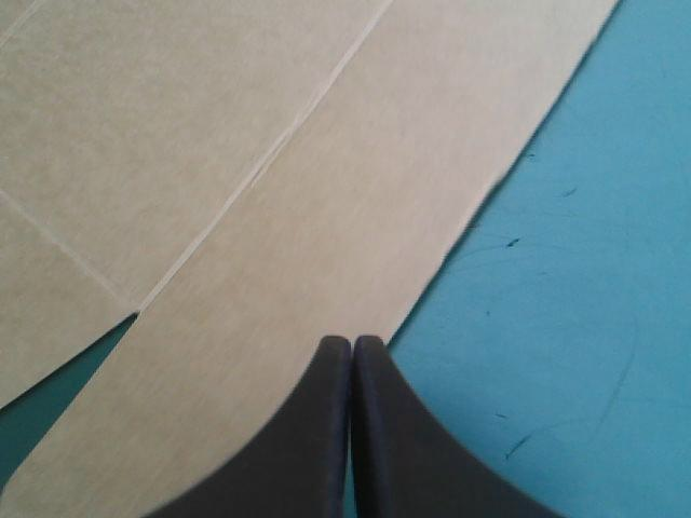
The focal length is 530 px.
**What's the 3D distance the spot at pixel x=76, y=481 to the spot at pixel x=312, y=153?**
About 16.3 centimeters apart.

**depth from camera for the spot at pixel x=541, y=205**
Its depth is about 22.1 centimeters.

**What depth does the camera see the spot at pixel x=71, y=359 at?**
Maybe 22.5 centimeters.

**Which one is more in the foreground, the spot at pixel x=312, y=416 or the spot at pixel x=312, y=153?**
The spot at pixel x=312, y=416 is nearer.

